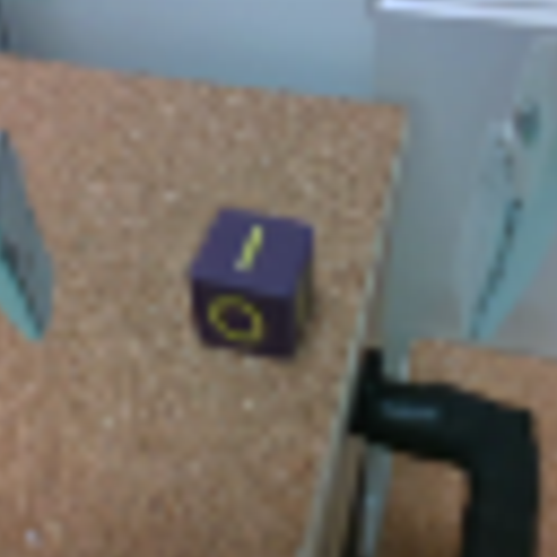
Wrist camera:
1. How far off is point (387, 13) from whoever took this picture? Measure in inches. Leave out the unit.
16.7
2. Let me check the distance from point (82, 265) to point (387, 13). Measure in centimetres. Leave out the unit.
19.0
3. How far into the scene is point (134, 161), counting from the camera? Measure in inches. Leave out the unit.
15.0
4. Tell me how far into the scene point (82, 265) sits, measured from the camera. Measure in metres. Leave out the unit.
0.343
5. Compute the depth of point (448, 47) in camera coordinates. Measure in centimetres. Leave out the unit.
43.3
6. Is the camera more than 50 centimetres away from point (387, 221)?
no
